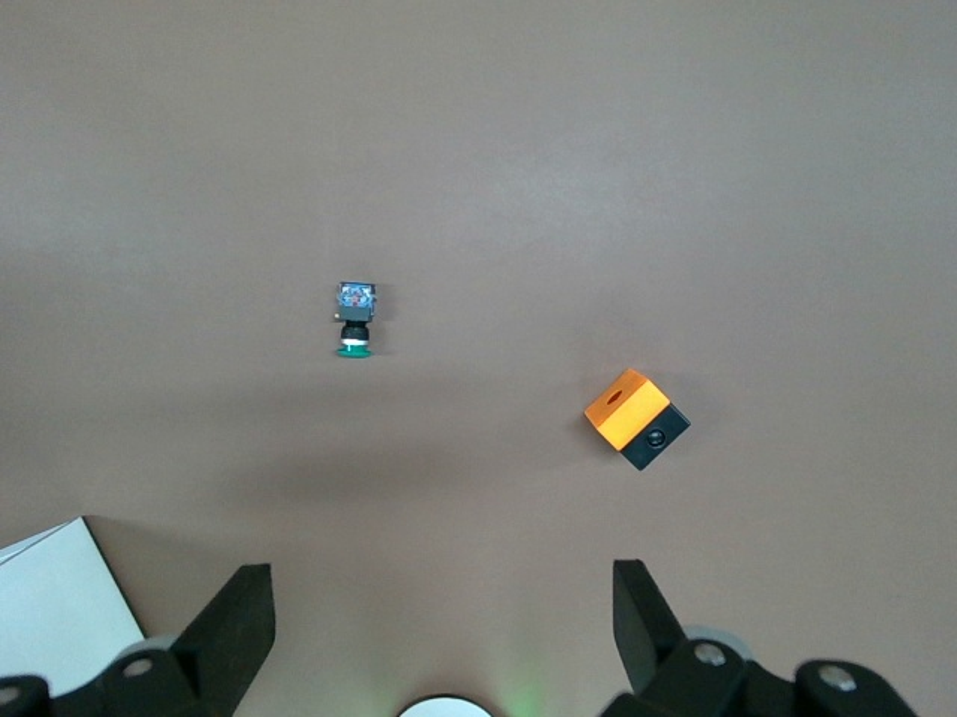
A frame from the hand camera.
the orange block est. width - 0.071 meters
